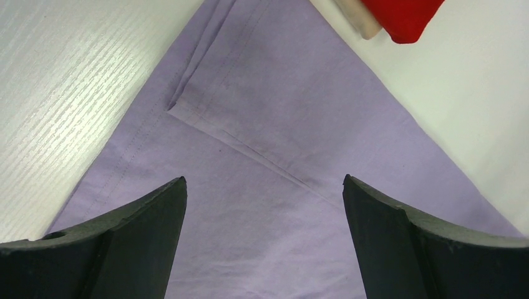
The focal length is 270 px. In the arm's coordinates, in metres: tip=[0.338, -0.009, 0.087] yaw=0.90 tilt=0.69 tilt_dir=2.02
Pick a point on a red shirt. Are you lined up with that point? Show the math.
Red shirt: pixel (402, 18)
Where the gripper would land, going straight down: (233, 150)
Offset right in the image ≈ 0.109 m
Offset up in the image ≈ 0.096 m
Image right, in the arm's axes = (cos(yaw), sin(yaw)) = (cos(0.90), sin(0.90)) = (0.622, 0.783)
Image up, in the arm's axes = (-sin(yaw), cos(yaw)) = (-0.783, 0.622)
Move = offset right × image right + offset up × image up = 0.109 × (0.622, 0.783) + 0.096 × (-0.783, 0.622) = (-0.007, 0.145) m
Target = tip + move = (0.338, -0.009) + (-0.007, 0.145) = (0.331, 0.136) m
Length of the move = √((-0.007)² + 0.145²) = 0.145 m
Lined up (within 0.02 m)? 0.145 ≥ 0.02, so no
